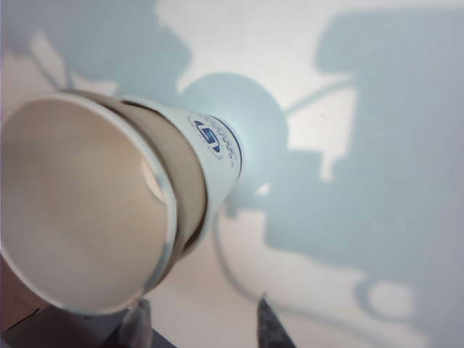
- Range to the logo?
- 143 millimeters.
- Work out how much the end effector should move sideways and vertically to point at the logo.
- 6 millimeters left; 23 millimeters up.
